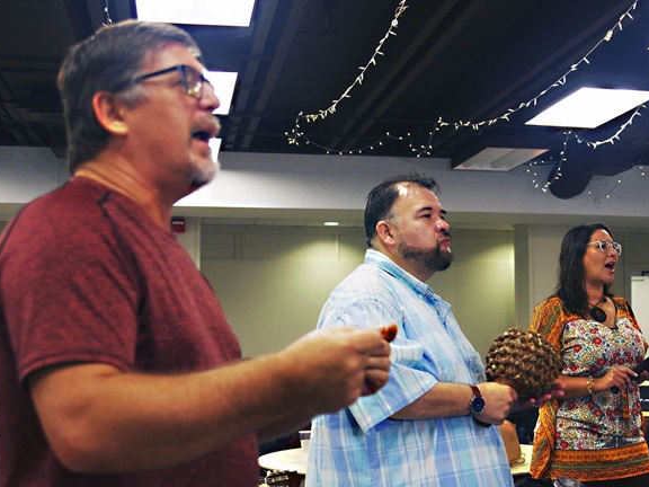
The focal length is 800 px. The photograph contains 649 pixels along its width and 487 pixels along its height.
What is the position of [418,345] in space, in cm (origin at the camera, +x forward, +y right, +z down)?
(201, 24, 26)

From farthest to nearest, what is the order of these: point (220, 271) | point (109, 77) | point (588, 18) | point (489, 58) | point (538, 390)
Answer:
point (220, 271)
point (489, 58)
point (588, 18)
point (538, 390)
point (109, 77)

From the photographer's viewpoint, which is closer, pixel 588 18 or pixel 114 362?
pixel 114 362

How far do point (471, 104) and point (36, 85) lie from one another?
2.83 meters

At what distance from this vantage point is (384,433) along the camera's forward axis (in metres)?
2.00

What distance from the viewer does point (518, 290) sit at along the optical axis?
862 cm

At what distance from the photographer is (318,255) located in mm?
10351

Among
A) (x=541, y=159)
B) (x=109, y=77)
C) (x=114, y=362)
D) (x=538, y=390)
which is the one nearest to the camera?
(x=114, y=362)

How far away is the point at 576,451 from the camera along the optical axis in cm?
294

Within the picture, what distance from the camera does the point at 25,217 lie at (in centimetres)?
87

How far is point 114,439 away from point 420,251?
1.62 meters

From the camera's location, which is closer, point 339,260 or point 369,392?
point 369,392

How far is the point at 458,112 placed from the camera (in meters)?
5.55

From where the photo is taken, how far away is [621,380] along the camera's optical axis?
2905 millimetres

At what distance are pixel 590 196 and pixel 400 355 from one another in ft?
20.3

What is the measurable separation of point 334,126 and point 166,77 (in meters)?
5.41

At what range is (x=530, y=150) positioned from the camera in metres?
6.24

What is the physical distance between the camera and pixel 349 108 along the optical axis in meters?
5.79

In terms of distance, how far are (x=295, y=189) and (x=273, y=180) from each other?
0.21 m

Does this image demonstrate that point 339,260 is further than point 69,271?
Yes

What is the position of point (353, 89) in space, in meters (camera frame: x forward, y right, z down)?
(5.35, 0.19, -1.02)

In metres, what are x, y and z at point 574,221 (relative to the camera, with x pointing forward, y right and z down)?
(8.02, 2.49, -0.22)

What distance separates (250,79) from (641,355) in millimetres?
2900
